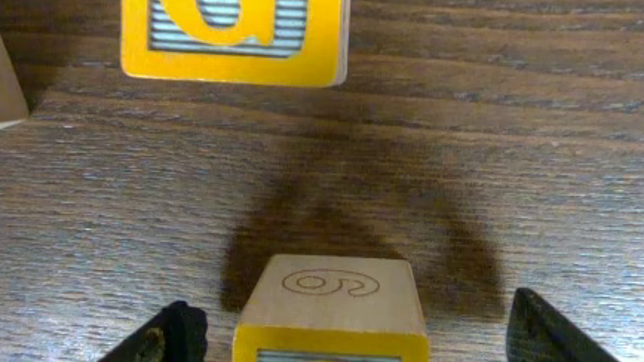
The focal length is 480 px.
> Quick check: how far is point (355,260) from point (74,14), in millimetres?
The distance is about 79 millimetres.
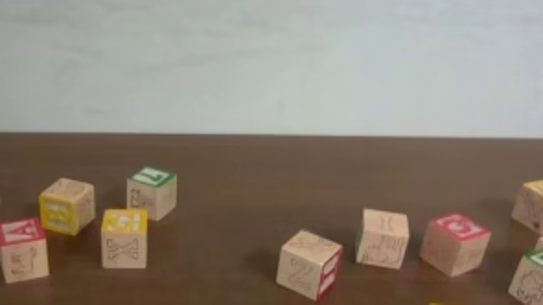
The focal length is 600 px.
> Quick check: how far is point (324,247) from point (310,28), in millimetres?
The distance is about 275 millimetres.
